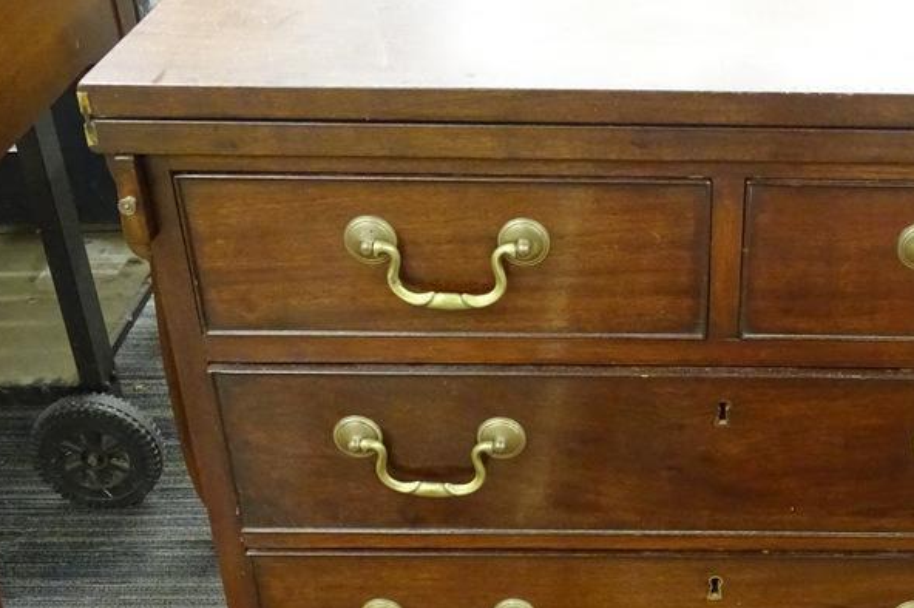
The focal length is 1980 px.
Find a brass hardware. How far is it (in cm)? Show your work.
Location: (389, 250)
Endpoints: (346, 250), (545, 258)
Size in pixels = √((545 - 346)² + (258 - 250)²) = 199 px
True size ≈ 12.0 cm
Depth = focal length × true size / size in pixels = 1980 × 12.0 / 199 = 119.4 cm
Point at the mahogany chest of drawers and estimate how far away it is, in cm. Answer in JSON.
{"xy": [709, 391], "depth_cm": 126.1}
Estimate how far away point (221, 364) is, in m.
1.244
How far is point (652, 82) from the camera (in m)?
1.150
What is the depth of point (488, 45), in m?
1.196
